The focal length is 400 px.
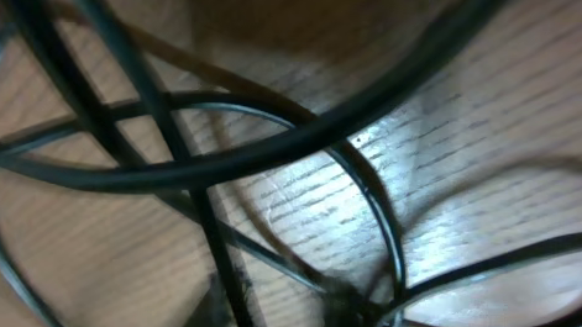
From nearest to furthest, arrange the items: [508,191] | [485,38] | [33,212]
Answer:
[485,38], [508,191], [33,212]

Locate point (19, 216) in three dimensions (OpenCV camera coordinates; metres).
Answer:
(-0.100, 0.020, 0.141)

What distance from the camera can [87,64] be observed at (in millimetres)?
107

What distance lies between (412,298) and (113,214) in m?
0.11

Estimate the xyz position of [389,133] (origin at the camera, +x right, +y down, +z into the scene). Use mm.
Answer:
(26, -8, 110)

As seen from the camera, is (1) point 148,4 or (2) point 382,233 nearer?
(1) point 148,4

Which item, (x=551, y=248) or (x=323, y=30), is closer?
(x=323, y=30)

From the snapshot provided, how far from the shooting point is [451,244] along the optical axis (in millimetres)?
128

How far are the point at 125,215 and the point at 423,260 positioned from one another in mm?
101

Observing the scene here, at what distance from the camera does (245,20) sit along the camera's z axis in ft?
0.32

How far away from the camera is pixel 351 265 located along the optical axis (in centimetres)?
13.6

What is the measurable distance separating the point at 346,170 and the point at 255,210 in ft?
0.11

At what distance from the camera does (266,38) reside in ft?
0.33

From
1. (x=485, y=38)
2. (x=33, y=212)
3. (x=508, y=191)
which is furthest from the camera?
(x=33, y=212)

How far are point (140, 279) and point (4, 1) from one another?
10.3cm

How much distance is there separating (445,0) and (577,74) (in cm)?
3.7

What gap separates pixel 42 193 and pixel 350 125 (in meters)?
0.11

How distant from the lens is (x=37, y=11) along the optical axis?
3.95 inches

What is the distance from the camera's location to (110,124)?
115 millimetres

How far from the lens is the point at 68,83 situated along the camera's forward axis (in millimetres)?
110

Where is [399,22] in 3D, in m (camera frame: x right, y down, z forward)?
(0.025, -0.033, 0.095)

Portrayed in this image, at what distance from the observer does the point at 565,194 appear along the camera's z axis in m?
0.12

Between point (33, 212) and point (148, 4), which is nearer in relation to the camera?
point (148, 4)
